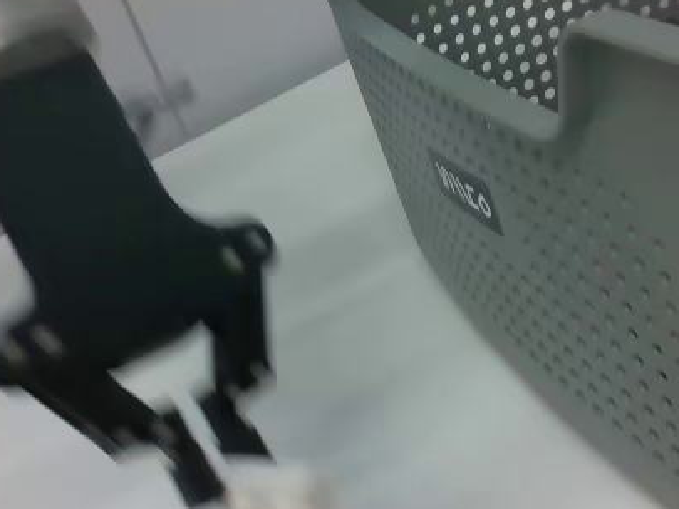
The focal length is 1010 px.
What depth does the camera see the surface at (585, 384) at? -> approximately 36 cm
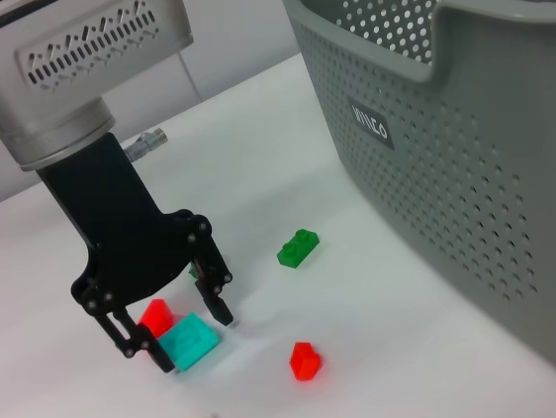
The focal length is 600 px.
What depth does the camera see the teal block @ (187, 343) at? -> approximately 40 cm
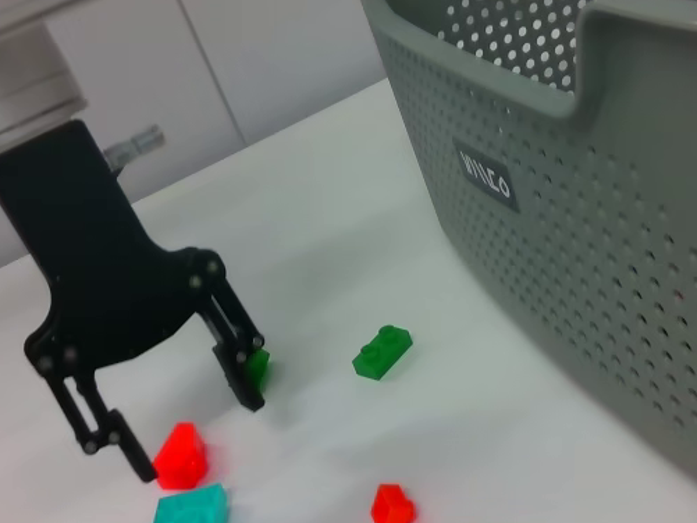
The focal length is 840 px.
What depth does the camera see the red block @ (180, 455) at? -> approximately 42 cm
